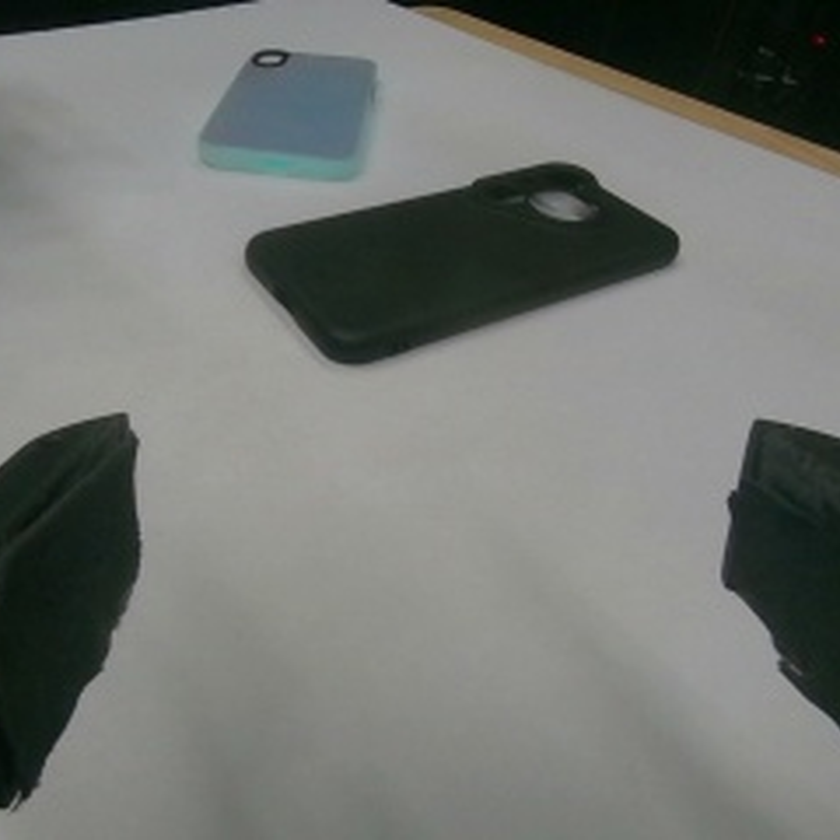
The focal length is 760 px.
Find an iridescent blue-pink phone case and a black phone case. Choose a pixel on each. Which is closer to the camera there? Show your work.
Iridescent blue-pink phone case: pixel (292, 113), depth: about 37.6 cm
Black phone case: pixel (460, 260), depth: about 28.1 cm
Compare the depths: 28.1 < 37.6
Closer: black phone case
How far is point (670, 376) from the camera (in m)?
0.252
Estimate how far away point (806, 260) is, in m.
0.318
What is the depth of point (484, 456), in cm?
21.9
